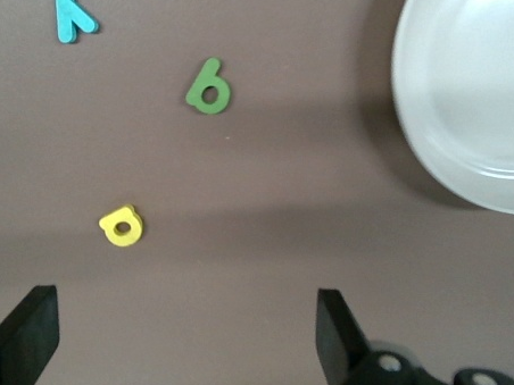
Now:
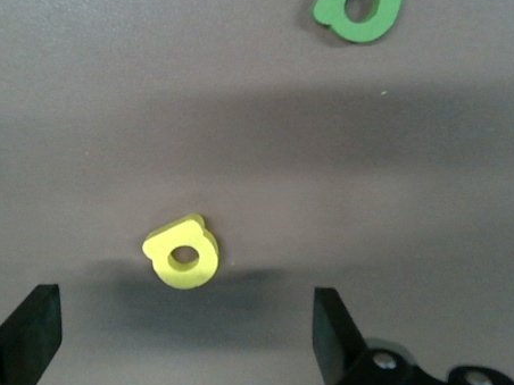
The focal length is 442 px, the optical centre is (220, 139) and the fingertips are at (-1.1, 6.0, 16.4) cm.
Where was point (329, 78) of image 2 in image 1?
[197, 131]
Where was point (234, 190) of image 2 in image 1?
[150, 190]
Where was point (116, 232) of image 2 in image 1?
[83, 215]
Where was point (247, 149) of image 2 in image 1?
[155, 167]
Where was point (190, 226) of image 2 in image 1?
[125, 211]
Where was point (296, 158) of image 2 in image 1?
[181, 172]
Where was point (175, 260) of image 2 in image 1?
[117, 230]
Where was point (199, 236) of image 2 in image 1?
[131, 216]
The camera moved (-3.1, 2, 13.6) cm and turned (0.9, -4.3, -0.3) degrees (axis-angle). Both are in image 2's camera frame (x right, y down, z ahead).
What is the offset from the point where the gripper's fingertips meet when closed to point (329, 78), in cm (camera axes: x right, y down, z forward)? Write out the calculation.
Same point in image 1: (197, 131)
Lens distortion: small
Corrected for the turn = (197, 131) rotated by (-0.9, 4.3, 0.3) degrees = (230, 138)
Shift in x = 230 - 329 = -99 px
Pixels from centre = 230 - 220 = 10 px
Depth = (focal length * move right - pixels from centre * move ahead) / shift = (442 * (-3.1) - 10 * 13.6) / (-99) = (-1370.2 - 136) / (-99) = -1506.2 / (-99) = 15.2 cm
Right of the camera = (x - centre x) * depth / focal length = (329 - 220) * 15.2 / 442 = 3.7 cm
Down from the camera = (y - centre y) * depth / focal length = (78 - 139) * 15.2 / 442 = -2.1 cm
Offset = (right, down, depth) - fingertips = (3.7, -2.1, 15.2) - (-1.1, 6.0, 16.4) = (4.8, -8.1, -1.2) cm
If I closed now, would that point be between the fingertips? no
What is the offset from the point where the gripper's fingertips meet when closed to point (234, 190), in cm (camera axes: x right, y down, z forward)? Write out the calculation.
Same point in image 1: (150, 190)
Lens distortion: small
Corrected for the turn = (150, 190) rotated by (-0.9, 4.3, 0.3) degrees = (183, 196)
Shift in x = 183 - 234 = -51 px
Pixels from centre = 183 - 220 = -37 px
Depth = (focal length * move right - pixels from centre * move ahead) / shift = (442 * (-3.1) - (-37) * 13.6) / (-51) = (-1370.2 - (-503.2)) / (-51) = -867 / (-51) = 17.0 cm
Right of the camera = (x - centre x) * depth / focal length = (234 - 220) * 17.0 / 442 = 0.5 cm
Down from the camera = (y - centre y) * depth / focal length = (190 - 139) * 17.0 / 442 = 2.0 cm
Offset = (right, down, depth) - fingertips = (0.5, 2.0, 17.0) - (-1.1, 6.0, 16.4) = (1.6, -4.0, 0.6) cm
If I closed now, would that point be between the fingertips? no
